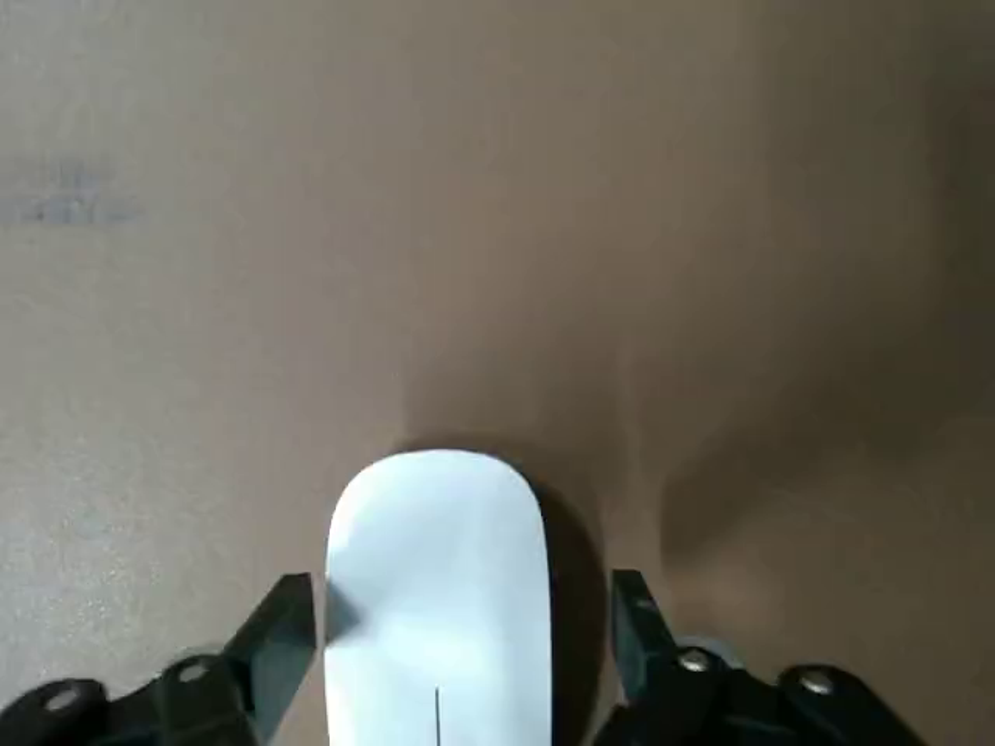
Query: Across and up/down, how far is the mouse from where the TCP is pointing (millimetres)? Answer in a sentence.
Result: Centering the claw on the mouse means moving it 7 mm left and 7 mm up.
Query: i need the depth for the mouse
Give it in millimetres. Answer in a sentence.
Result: The distance between the lens and the mouse is 149 mm.
